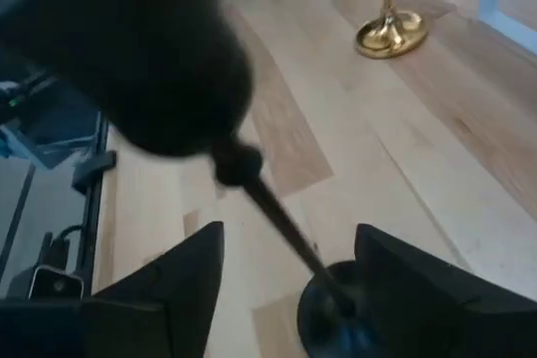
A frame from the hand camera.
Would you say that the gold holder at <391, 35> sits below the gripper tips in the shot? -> No.
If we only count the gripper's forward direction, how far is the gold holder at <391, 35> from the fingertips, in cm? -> About 23.2 cm.
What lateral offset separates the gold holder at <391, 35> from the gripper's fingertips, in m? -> Right: 0.110 m.
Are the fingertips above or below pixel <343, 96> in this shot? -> Below.
